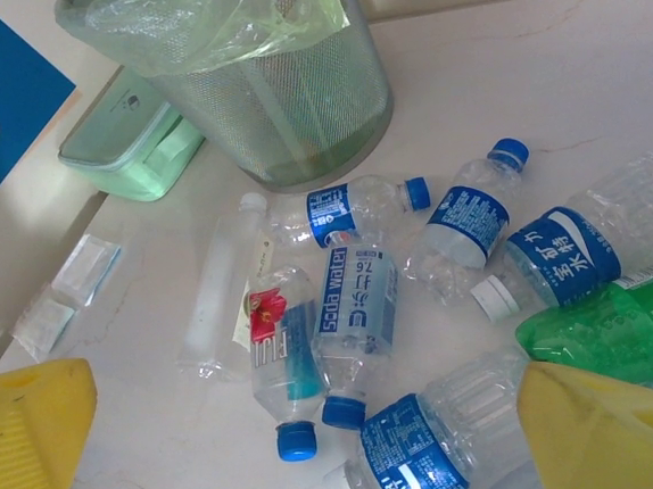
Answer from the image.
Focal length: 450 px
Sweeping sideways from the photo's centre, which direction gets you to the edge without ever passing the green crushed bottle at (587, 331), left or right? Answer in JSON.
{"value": "left"}
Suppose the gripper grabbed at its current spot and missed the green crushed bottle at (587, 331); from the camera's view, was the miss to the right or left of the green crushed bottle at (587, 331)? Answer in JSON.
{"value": "left"}
